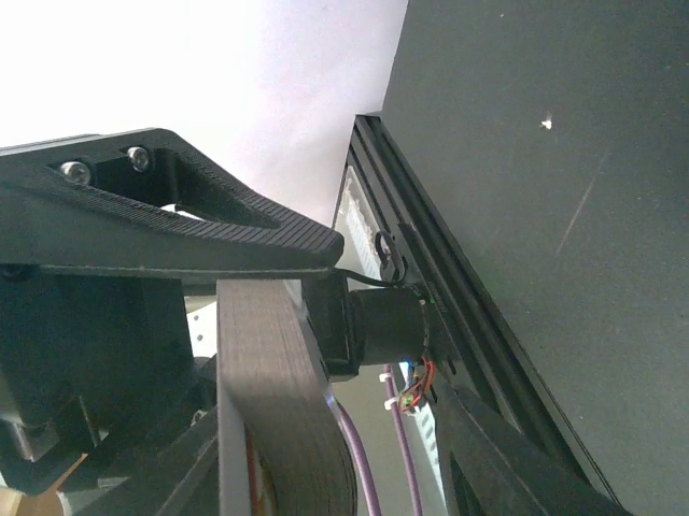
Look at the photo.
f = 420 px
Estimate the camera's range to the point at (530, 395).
Roughly 247 mm.
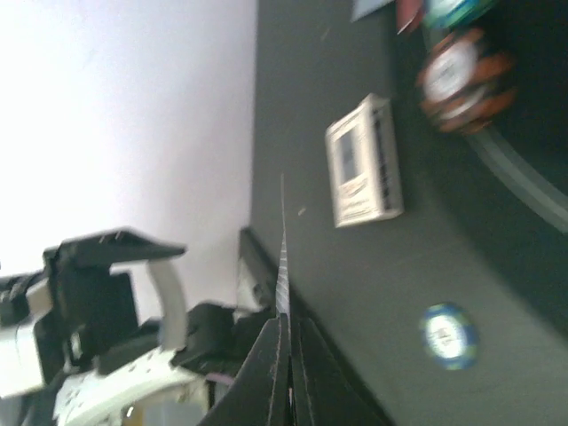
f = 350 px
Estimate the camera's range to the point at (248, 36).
Roughly 655 mm.
